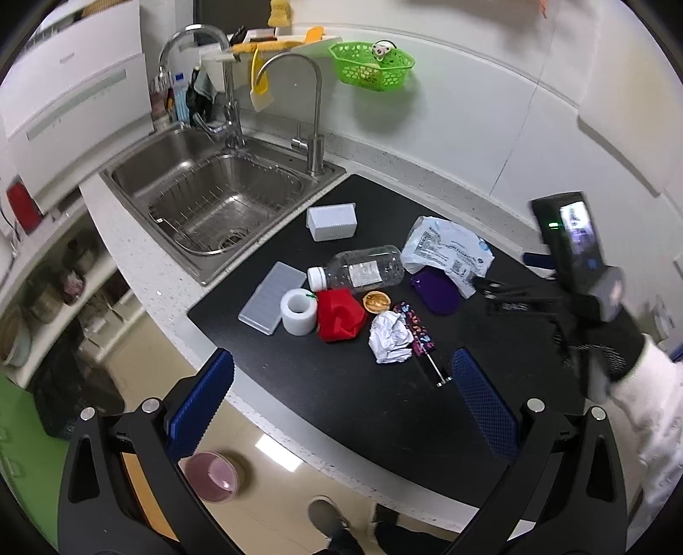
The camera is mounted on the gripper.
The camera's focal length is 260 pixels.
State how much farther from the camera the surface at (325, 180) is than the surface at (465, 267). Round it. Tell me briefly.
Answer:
I'd say 0.17 m.
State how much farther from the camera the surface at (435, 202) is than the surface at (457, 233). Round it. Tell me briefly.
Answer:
I'd say 0.13 m.
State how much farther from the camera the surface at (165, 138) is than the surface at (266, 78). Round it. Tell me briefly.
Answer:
I'd say 0.32 m.
